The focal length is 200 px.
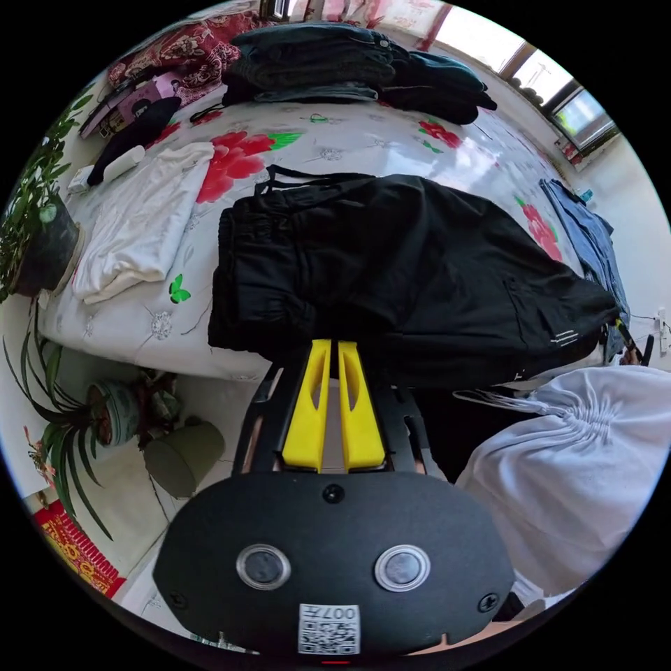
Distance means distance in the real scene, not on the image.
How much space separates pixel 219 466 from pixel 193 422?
281 mm

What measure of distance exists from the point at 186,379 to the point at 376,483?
114.3 cm

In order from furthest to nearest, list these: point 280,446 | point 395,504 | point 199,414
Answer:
point 199,414, point 280,446, point 395,504

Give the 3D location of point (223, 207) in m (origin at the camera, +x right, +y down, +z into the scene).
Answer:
(-0.137, -0.159, 0.180)

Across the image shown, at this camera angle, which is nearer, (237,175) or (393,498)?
(393,498)

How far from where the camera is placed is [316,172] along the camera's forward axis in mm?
201

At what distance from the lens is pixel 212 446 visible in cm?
73.2

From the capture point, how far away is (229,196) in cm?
18.3

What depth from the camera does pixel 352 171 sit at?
0.208 metres

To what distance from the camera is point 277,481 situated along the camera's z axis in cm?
4.8

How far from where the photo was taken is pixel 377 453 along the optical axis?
0.203ft

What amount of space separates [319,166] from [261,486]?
0.317m

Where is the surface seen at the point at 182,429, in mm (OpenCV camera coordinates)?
(-695, 396, 663)

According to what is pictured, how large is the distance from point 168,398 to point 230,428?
1.153 ft

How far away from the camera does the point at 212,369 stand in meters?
0.175

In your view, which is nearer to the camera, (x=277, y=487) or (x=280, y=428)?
(x=277, y=487)

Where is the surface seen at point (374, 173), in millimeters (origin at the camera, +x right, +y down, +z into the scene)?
(50, -232, 213)

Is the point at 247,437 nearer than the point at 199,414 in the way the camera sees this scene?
Yes

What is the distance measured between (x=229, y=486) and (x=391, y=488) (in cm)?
4.8

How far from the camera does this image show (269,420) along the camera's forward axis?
7.1cm

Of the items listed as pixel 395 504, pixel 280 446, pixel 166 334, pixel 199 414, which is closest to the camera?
pixel 395 504

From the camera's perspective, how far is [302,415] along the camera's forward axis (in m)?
0.075

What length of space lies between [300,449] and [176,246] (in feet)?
0.784
